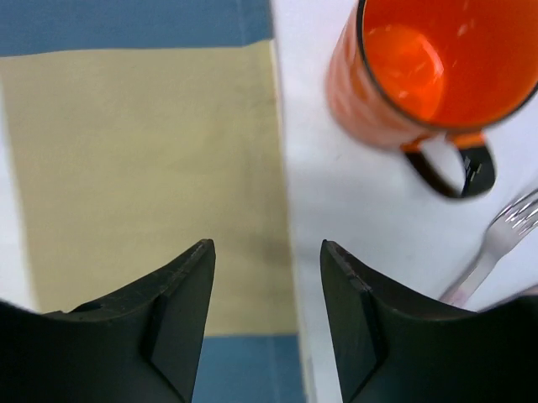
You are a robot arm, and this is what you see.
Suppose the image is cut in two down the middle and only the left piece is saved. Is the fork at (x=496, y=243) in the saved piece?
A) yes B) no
B
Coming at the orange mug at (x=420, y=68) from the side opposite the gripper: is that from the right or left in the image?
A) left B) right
B
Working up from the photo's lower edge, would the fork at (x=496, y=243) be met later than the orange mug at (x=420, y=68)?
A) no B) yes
A
